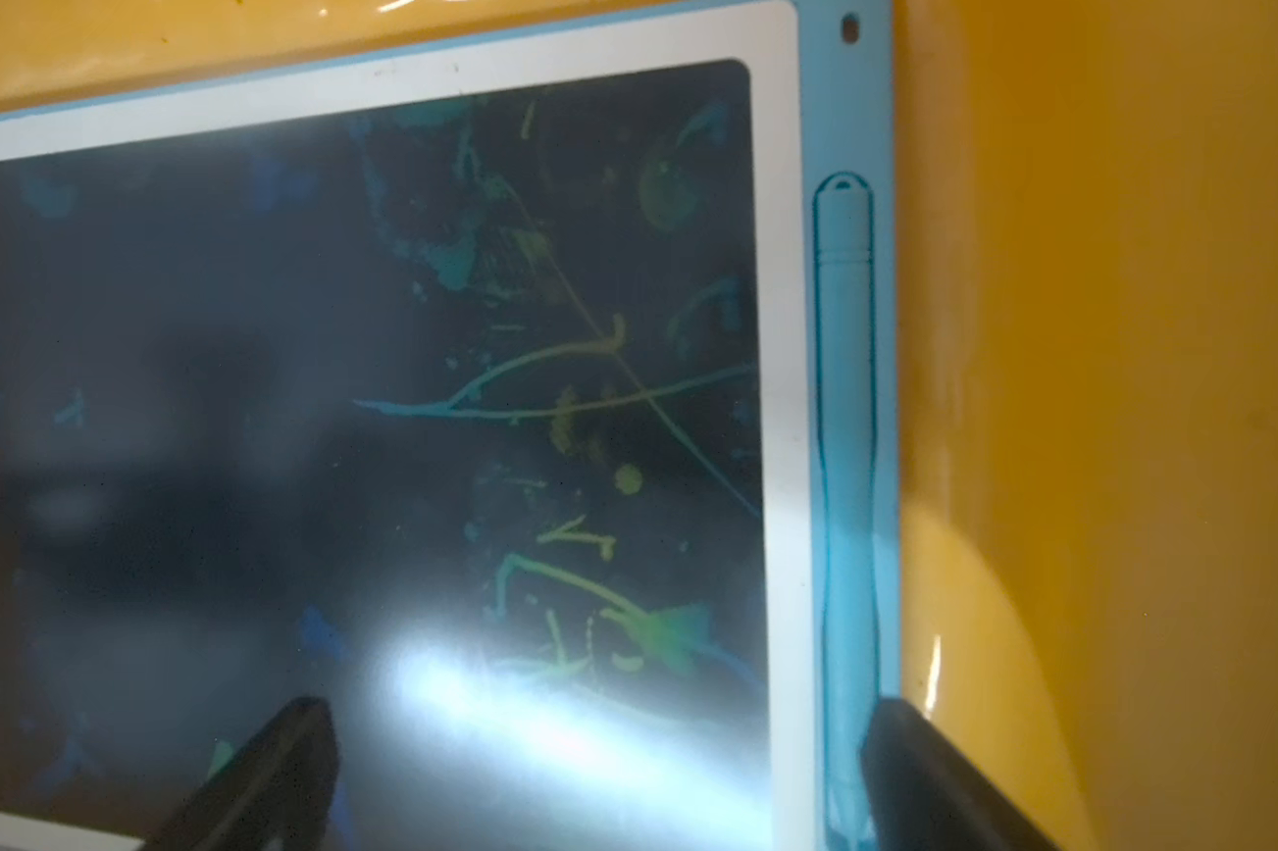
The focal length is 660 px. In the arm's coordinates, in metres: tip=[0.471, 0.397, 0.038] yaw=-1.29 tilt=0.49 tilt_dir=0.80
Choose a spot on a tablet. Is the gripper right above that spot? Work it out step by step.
Tablet: at (363, 380)
Where the gripper would land: (645, 667)
Offset right in the picture ≈ -0.052 m
Offset up in the picture ≈ 0.045 m
Picture right, in the arm's axes = (cos(yaw), sin(yaw)) = (cos(-1.29), sin(-1.29)) = (0.277, -0.961)
Picture up, in the arm's axes = (-sin(yaw), cos(yaw)) = (0.961, 0.277)
Move = offset right * picture right + offset up * picture up = -0.052 * (0.277, -0.961) + 0.045 * (0.961, 0.277) = (0.029, 0.062) m
Target = tip + move = (0.471, 0.397) + (0.029, 0.062) = (0.500, 0.459) m
Distance to move = sqrt(0.029^2 + 0.062^2) = 0.068 m
Lined up (within 0.02 m)? 0.068 >= 0.02, so no
